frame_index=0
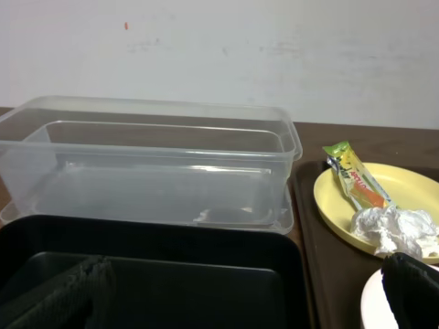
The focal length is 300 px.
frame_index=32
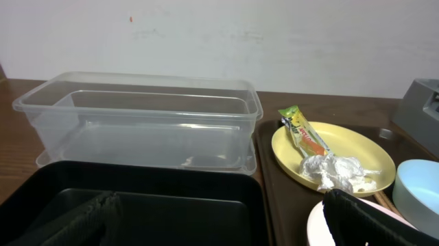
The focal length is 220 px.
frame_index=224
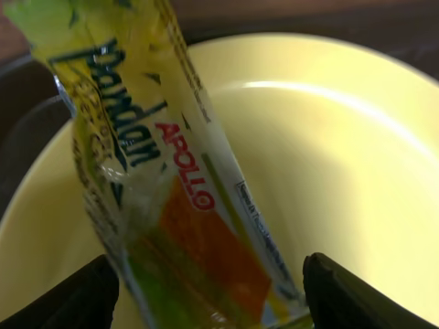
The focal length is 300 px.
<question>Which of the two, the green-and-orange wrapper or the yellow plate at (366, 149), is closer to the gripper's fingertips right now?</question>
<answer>the green-and-orange wrapper</answer>
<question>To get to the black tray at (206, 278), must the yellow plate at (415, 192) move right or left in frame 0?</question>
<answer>left</answer>
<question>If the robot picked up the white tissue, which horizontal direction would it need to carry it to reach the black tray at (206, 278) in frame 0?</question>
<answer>left</answer>
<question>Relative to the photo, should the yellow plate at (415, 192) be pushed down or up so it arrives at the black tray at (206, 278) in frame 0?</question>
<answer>down</answer>
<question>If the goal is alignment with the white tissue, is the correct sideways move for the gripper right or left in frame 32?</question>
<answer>right</answer>
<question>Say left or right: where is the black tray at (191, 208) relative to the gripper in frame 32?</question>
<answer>left</answer>
